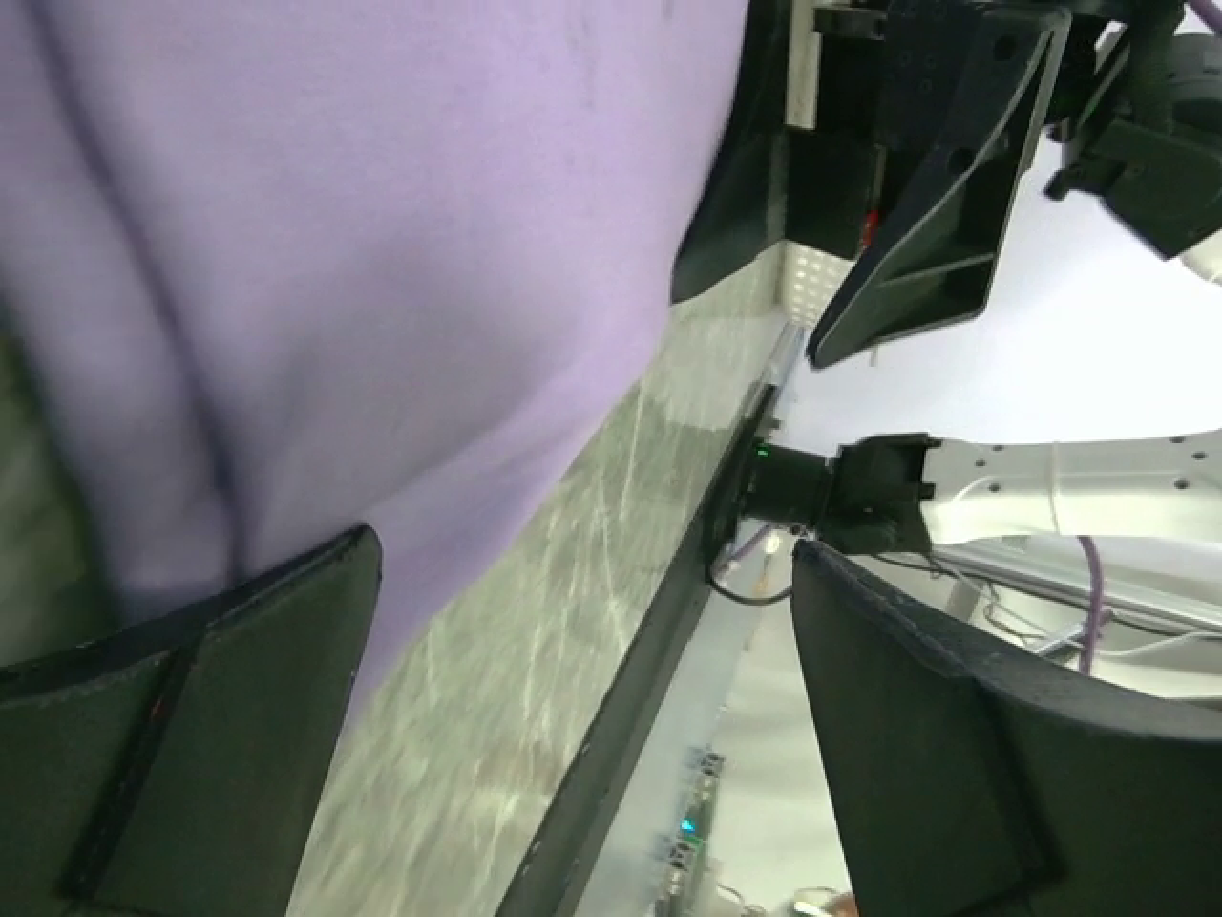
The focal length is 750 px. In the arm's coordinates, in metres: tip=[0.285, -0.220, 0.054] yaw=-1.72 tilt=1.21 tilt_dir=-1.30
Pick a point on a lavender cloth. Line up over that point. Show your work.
Lavender cloth: at (337, 256)
Spot straight below the gripper: (416, 511)
Error right in the image ≈ -0.017 m
Error up in the image ≈ 0.059 m
Image right, in the arm's axes = (cos(yaw), sin(yaw)) = (cos(-1.72), sin(-1.72)) = (-0.149, -0.989)
Image up, in the arm's axes = (-sin(yaw), cos(yaw)) = (0.989, -0.149)
Move = error right × image right + error up × image up = -0.017 × (-0.149, -0.989) + 0.059 × (0.989, -0.149) = (0.061, 0.008) m
Target = tip + move = (0.285, -0.220) + (0.061, 0.008) = (0.346, -0.212) m
Distance to move = √(0.061² + 0.008²) = 0.062 m
Lined up before moving (within 0.02 m)? 0.062 ≥ 0.02, so no
